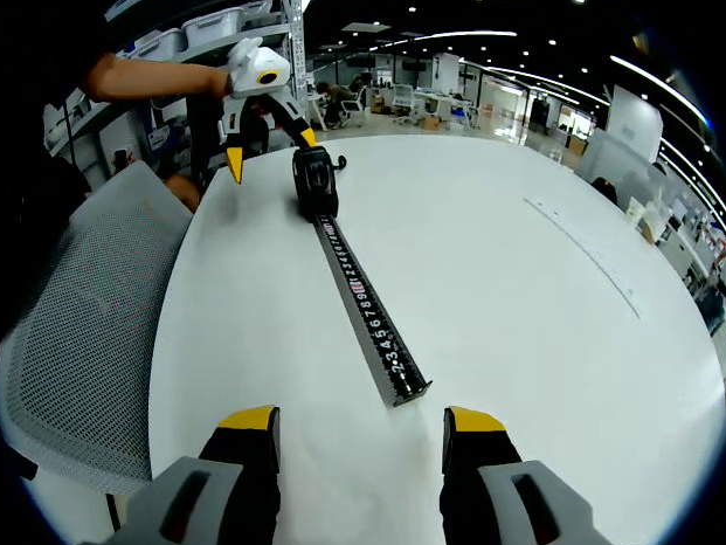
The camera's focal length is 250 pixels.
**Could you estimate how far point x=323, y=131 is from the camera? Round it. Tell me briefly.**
The z-distance from the camera to point x=323, y=131 is 379 cm.

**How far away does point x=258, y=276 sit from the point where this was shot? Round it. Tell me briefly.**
The camera's distance to point x=258, y=276 comes out to 24 cm.

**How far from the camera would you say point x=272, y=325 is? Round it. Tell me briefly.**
The photo places point x=272, y=325 at a depth of 20 cm.

